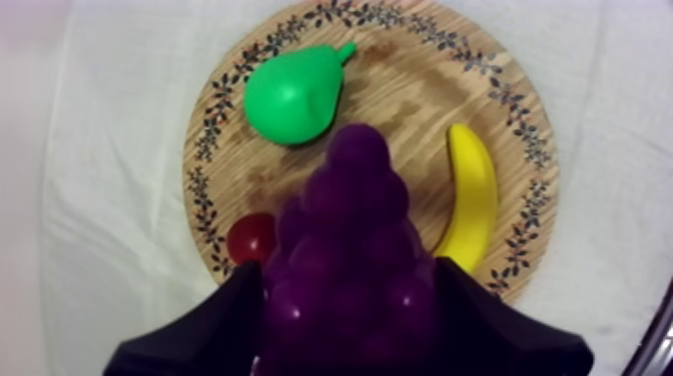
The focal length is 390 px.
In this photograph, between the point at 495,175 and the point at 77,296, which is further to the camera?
the point at 77,296

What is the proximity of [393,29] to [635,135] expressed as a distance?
232 mm

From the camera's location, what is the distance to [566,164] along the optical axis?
0.28 meters

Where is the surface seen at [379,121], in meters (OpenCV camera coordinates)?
(0.034, -0.056, 0.308)

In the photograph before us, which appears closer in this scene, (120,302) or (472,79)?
(472,79)

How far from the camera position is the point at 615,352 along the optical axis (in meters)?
0.29

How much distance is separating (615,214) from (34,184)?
661 mm

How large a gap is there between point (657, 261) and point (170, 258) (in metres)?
0.49

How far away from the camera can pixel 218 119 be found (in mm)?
329

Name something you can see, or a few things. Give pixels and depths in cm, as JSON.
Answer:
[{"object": "round wooden board", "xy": [401, 81], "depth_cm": 30.0}]

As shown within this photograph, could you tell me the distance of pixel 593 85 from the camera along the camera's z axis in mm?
264

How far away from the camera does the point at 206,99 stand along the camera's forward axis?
12.86 inches

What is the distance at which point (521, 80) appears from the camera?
26.9 cm

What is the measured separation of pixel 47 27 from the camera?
34.0cm

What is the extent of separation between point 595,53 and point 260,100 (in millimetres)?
277

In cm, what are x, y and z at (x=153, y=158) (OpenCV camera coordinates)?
(-18.5, -3.3, 36.1)

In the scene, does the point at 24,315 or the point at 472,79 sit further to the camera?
the point at 24,315

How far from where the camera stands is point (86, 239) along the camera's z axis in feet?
1.31
